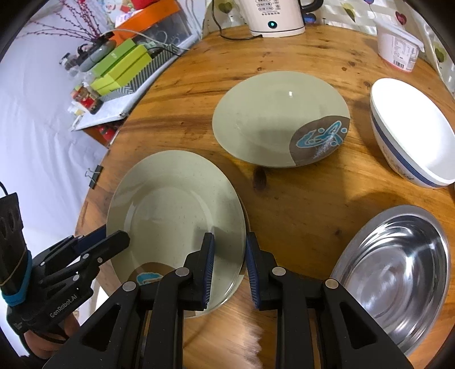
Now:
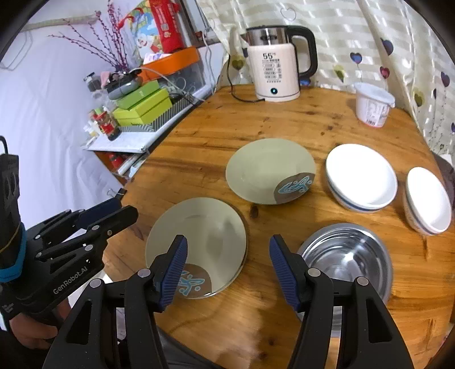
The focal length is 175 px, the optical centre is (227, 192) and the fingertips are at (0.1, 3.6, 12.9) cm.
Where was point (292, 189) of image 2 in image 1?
[318, 141]
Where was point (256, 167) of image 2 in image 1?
[258, 110]
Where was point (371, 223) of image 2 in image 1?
[424, 199]
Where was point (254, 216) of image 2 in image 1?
[260, 186]
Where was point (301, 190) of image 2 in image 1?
[332, 142]
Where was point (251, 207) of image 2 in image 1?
[254, 172]
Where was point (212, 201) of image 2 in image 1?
[193, 168]
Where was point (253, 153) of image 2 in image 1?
[251, 91]
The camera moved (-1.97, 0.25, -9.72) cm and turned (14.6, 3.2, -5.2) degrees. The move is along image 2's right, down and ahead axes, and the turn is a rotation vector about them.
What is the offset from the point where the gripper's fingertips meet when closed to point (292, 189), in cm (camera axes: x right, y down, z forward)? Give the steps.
In image 1: (318, 141)
Lens distortion: too large to triangulate
Depth by eye: about 24.5 cm
Right of the camera: about 9.6 cm
Down from the camera: about -0.5 cm
Offset = (right, down, depth) - fingertips = (9.6, -0.5, 24.5) - (0.1, 3.6, 12.9) = (9.5, -4.1, 11.6) cm
Between the fingers? no
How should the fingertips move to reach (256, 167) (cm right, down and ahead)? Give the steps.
In image 1: (258, 110)
Lens distortion: small
Without the rotation = (258, 110) rotated by (-14.6, -3.2, 5.2) degrees = (251, 162)
Shift in x = 251 - 256 = -5 px, too small to triangulate
Depth by eye: about 29.7 cm
Right of the camera: about 5.1 cm
Down from the camera: about -4.4 cm
Offset = (right, down, depth) - fingertips = (5.1, -4.4, 29.7) - (0.1, 3.6, 12.9) = (5.0, -8.0, 16.8) cm
Between the fingers? no
